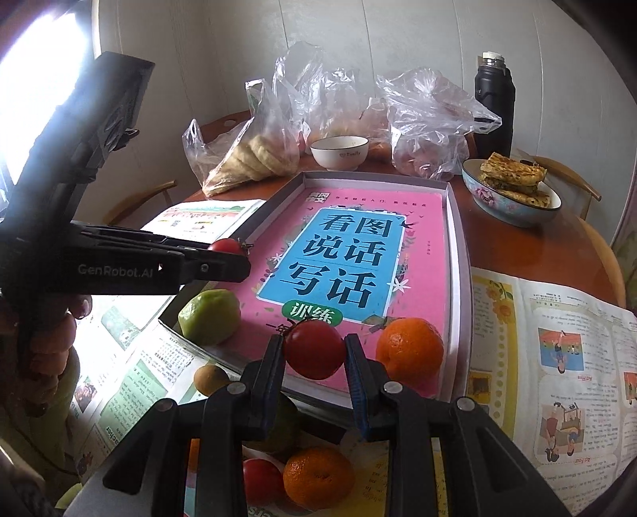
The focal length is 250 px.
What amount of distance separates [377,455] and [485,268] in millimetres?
208

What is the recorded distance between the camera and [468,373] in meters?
0.107

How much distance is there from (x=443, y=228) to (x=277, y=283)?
7.78 inches

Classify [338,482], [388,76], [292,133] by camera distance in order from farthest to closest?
[292,133]
[388,76]
[338,482]

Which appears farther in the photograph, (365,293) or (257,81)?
(257,81)

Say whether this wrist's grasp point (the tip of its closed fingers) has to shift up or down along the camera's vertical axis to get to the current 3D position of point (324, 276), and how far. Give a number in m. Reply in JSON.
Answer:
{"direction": "up", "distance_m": 0.038}

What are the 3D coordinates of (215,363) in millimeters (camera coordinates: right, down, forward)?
(-74, 64, 163)

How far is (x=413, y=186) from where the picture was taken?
30.6 centimetres

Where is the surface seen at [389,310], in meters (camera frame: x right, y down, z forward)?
(0.058, 0.025, 0.186)

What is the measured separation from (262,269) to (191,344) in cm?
11.3

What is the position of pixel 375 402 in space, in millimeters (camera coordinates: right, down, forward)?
(20, 42, 74)

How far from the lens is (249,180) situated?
1.509 ft

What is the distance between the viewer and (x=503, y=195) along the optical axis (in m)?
0.231

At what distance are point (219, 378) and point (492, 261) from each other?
11.25 inches

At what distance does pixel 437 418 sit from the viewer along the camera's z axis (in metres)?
0.064

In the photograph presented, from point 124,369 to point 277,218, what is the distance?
0.858ft

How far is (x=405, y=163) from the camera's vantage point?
1.231 feet

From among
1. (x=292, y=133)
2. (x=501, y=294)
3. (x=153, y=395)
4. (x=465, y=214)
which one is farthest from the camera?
(x=292, y=133)

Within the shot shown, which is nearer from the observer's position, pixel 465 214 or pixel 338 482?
pixel 338 482

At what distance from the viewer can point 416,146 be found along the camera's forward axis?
1.103 feet

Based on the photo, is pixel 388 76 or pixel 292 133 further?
pixel 292 133

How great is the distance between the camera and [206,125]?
872 millimetres

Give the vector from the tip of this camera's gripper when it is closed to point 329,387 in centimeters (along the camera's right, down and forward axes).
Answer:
(0.8, 3.4, 1.9)

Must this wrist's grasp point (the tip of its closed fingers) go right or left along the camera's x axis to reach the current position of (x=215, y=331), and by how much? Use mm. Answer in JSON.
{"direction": "left", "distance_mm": 73}

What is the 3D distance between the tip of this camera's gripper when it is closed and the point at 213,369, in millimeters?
82

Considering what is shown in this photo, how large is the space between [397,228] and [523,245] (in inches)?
7.05

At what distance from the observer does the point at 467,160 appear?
1.054 ft
